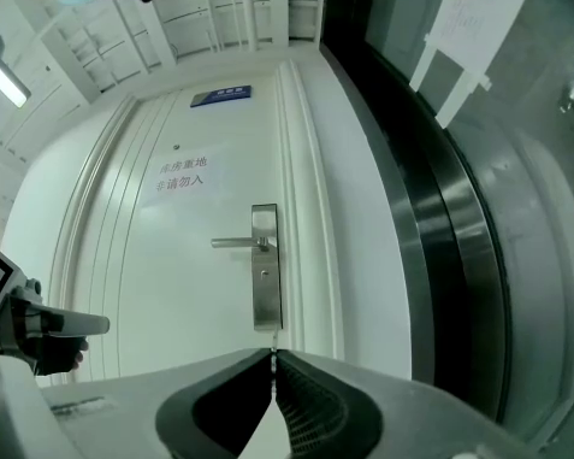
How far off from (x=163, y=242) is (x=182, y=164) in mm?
299

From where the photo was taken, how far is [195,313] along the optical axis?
40.0 centimetres

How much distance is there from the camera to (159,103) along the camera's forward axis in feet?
2.630

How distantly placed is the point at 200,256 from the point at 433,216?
620 millimetres

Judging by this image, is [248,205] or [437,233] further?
[248,205]

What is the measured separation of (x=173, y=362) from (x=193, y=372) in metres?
0.473

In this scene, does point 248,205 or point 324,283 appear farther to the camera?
point 248,205

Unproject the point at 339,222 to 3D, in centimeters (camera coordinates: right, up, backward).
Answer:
(13.5, 2.0, -45.8)

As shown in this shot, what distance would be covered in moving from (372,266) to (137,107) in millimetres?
1439

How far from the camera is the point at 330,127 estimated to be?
0.608 m

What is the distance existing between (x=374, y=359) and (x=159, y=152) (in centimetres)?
99.3

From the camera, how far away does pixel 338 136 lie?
0.589m

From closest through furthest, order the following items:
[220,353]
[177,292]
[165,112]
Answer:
[220,353] → [177,292] → [165,112]

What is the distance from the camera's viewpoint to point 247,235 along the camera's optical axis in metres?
0.484

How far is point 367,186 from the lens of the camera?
20.12 inches

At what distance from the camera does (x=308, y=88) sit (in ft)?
2.381

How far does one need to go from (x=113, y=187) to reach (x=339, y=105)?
98.5 cm

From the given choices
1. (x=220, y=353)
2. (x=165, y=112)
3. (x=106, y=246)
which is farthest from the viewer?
(x=165, y=112)

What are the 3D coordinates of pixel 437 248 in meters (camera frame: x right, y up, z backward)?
(0.354, -0.035, -0.361)

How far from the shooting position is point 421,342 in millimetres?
315

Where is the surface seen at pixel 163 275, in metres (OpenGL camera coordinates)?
(-0.352, -0.122, -0.439)

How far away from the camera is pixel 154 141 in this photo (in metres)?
0.662
